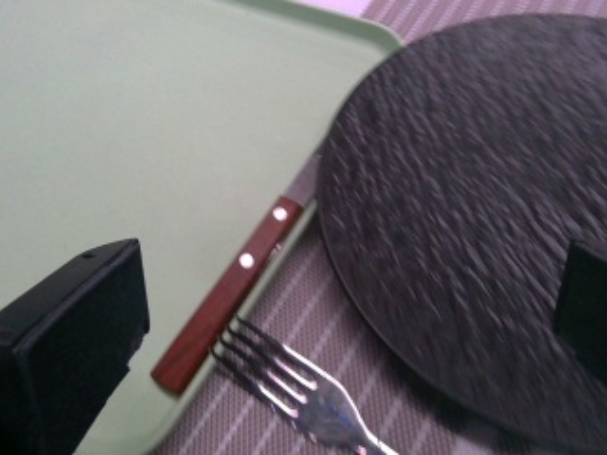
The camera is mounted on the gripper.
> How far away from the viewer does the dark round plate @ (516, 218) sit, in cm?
17.5 centimeters
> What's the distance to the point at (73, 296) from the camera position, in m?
0.068 meters
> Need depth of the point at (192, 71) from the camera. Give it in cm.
26.4 centimeters
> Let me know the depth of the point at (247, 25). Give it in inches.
10.9 inches
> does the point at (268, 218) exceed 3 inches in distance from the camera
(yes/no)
yes
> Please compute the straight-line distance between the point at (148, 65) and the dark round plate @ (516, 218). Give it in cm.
24.0 centimeters
